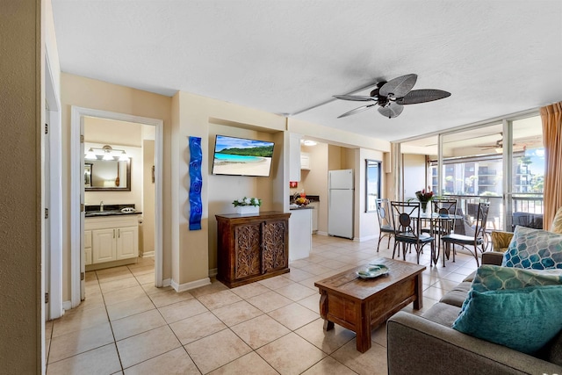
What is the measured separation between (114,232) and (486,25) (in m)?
4.83

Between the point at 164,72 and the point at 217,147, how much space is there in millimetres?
1134

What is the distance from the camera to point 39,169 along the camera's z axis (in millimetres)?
1026

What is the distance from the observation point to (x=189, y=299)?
2.79 meters

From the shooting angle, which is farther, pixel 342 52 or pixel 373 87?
pixel 373 87

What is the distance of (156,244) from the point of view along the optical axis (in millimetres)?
3131

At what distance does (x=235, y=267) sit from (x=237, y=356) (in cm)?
135

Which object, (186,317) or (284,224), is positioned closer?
(186,317)

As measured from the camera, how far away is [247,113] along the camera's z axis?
364 cm

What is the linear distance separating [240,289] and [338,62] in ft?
9.01

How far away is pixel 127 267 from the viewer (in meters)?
3.92

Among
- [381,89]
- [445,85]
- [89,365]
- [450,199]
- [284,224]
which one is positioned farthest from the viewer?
[450,199]

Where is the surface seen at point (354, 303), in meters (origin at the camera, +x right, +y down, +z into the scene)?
(0.57, 0.90, 1.95)

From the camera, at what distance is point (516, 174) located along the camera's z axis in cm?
404

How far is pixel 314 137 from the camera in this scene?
4.62 meters

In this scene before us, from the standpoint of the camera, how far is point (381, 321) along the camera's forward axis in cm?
212

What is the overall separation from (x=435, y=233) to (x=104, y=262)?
17.6 feet

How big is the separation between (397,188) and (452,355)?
5.58m

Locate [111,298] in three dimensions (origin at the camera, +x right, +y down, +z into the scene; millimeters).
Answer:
(-1900, 1244, 2816)

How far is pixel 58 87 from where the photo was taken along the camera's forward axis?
236cm

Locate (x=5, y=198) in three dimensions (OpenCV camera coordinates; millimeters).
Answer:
(-1056, 44, 961)

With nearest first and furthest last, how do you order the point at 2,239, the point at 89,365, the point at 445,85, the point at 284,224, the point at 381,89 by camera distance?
the point at 2,239 < the point at 89,365 < the point at 381,89 < the point at 445,85 < the point at 284,224

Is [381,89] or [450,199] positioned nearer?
[381,89]
